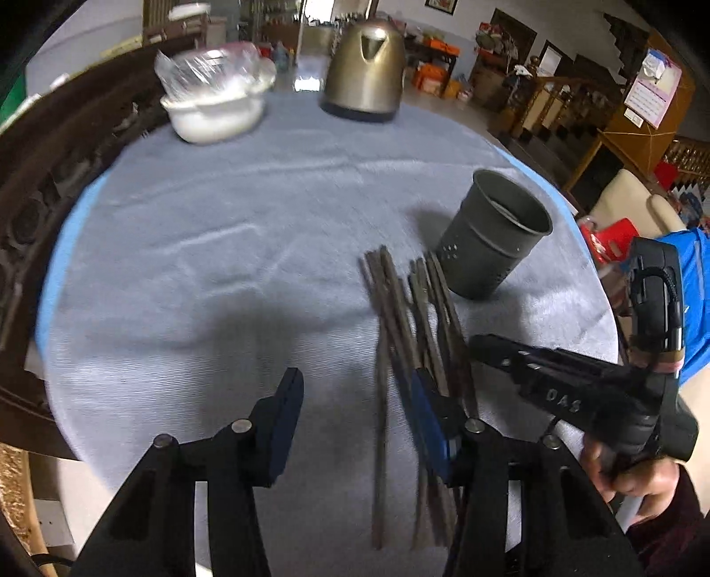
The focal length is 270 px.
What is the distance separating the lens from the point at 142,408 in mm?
137

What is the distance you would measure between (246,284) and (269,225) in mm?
68

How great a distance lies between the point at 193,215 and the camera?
0.758 ft

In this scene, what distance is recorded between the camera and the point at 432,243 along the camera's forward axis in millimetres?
267

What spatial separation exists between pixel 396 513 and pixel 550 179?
2.89 meters

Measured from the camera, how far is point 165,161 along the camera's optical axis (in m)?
0.28

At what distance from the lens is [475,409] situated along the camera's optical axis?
18.4cm

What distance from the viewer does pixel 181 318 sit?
0.18m

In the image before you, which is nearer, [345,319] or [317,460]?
[317,460]

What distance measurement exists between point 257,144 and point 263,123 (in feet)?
0.29

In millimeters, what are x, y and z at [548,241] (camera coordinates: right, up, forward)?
(293, 96, 328)

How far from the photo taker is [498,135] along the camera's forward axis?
248.1 cm

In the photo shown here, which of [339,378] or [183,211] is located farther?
[183,211]

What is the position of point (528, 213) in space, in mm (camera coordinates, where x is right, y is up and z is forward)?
(154, 81, 196)

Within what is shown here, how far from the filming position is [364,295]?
218mm

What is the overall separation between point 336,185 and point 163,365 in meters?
0.25

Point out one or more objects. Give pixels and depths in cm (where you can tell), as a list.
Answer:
- brass-coloured kettle (364, 66)
- grey tablecloth (222, 266): 20.7 cm
- upright dark grey utensil cup (493, 239)

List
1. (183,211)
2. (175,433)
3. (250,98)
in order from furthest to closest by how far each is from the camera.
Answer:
(250,98) → (183,211) → (175,433)
